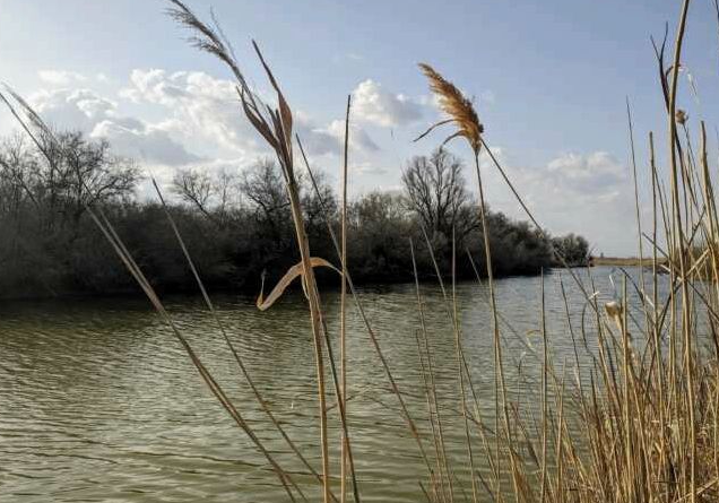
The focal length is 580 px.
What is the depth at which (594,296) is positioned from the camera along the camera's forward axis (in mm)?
2209

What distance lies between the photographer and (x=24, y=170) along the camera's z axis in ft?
97.0

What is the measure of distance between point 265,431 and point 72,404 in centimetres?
400

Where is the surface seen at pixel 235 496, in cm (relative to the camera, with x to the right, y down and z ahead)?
(-127, 252, 602)

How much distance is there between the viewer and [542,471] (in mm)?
2028

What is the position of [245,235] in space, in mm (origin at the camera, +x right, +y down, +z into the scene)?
(-6981, -974, 36071)

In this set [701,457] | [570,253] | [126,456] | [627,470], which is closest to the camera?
[627,470]

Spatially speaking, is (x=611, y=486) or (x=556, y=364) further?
(x=556, y=364)

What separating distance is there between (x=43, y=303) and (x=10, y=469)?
68.3 feet

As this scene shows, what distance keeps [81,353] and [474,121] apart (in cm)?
1517

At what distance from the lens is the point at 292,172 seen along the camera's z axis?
3.41ft

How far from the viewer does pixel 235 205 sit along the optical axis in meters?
40.9

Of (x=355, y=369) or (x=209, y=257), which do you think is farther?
(x=209, y=257)

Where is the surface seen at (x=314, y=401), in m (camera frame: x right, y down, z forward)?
(-0.75, 2.54, 9.89)

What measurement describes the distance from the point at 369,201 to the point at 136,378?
37.0 m

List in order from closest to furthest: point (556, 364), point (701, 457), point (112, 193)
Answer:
point (701, 457) → point (556, 364) → point (112, 193)

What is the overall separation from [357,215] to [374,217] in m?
1.31

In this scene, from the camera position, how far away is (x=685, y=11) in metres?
1.14

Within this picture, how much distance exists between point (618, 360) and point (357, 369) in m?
9.77

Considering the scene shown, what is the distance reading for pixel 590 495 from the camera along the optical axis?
2349mm

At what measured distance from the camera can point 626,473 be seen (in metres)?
1.98

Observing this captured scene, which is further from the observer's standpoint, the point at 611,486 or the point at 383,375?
the point at 383,375

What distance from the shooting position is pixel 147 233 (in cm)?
3250
